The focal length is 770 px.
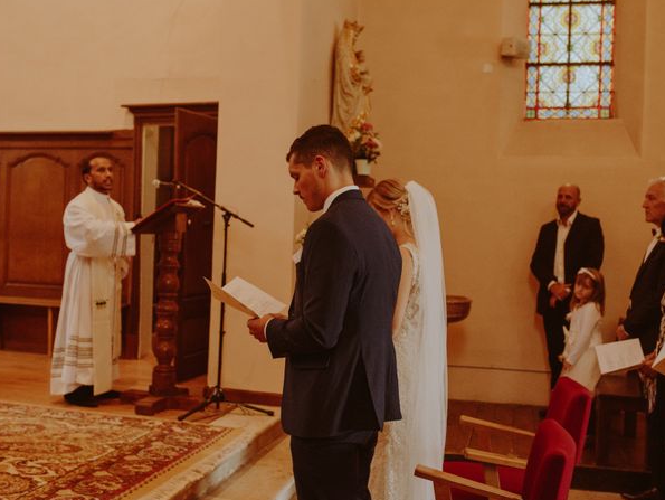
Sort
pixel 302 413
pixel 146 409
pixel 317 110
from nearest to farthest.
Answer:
pixel 302 413 → pixel 146 409 → pixel 317 110

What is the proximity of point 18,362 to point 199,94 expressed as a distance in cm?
290

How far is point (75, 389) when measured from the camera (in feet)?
16.8

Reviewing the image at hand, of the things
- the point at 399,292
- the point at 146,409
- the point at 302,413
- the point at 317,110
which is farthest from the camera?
the point at 317,110

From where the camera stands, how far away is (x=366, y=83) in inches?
251

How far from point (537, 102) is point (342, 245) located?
5.73 meters

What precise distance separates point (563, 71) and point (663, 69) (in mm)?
956

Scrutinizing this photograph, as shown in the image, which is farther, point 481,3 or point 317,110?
point 481,3

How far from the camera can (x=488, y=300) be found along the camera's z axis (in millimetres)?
7048

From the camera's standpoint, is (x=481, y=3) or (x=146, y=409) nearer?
(x=146, y=409)

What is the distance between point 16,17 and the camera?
7.64 metres

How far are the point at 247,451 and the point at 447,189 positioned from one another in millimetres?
3527

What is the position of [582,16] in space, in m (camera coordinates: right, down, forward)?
(2.38, -2.22, 7.35)

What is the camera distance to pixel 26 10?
7.61 meters

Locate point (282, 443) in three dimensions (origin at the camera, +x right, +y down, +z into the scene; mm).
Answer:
(-319, 1228, 4878)

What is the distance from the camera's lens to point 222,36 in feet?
18.3

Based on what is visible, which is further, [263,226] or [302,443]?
[263,226]

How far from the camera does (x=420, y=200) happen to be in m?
3.41

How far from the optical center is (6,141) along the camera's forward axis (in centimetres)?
762

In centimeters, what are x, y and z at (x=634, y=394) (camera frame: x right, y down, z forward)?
(191, 91, 486)

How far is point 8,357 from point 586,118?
5.81 m

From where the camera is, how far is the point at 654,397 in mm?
3866

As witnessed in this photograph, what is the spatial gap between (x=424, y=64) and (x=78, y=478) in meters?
4.96
